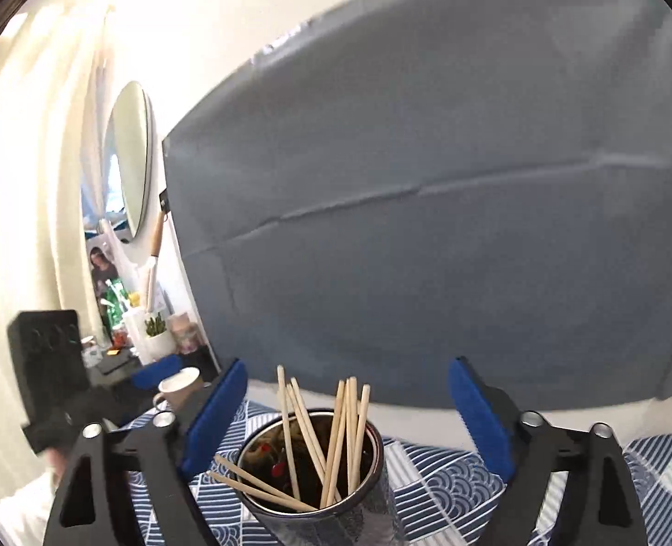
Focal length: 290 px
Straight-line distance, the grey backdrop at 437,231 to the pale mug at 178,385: 0.54 m.
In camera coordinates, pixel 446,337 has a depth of 0.30 m.
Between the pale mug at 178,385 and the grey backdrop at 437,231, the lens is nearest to the grey backdrop.
